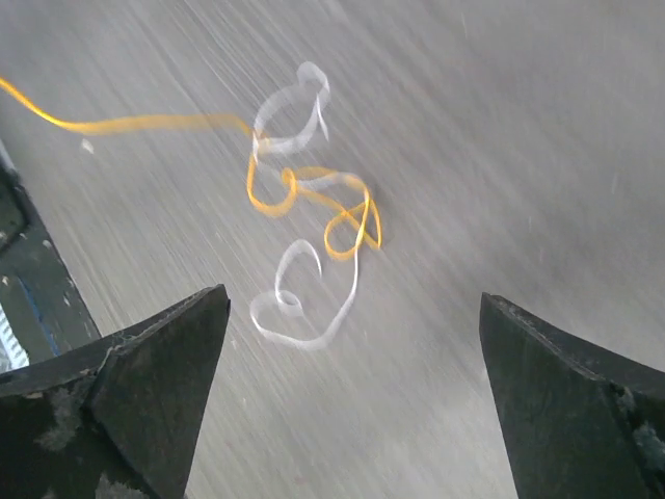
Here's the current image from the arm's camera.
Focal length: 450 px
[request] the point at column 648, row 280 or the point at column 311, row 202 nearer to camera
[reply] the point at column 648, row 280
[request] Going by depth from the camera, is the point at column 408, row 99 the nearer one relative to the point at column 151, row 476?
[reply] no
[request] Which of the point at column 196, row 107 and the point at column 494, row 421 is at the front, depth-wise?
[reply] the point at column 494, row 421
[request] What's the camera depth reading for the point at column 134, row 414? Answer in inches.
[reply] approximately 3.7 in
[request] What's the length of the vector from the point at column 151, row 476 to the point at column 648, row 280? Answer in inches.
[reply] approximately 11.6 in
